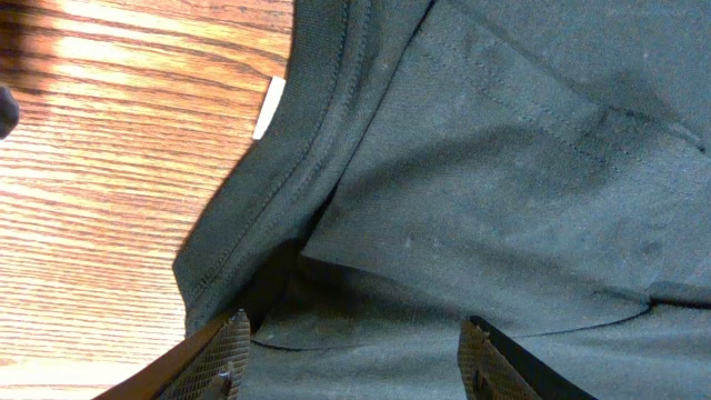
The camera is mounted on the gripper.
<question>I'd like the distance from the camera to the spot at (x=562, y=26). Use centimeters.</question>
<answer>Roughly 14.4 centimeters.</answer>
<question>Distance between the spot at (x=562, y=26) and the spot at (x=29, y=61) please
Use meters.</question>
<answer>Roughly 0.205 meters.</answer>
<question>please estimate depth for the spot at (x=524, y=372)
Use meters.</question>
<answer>Roughly 0.063 meters.</answer>
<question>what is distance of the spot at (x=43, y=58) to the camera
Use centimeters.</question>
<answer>Roughly 13.2 centimeters.</answer>
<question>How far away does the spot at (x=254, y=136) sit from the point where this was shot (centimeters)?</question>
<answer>Roughly 14.8 centimeters.</answer>
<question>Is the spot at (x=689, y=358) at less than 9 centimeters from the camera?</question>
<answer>No.</answer>
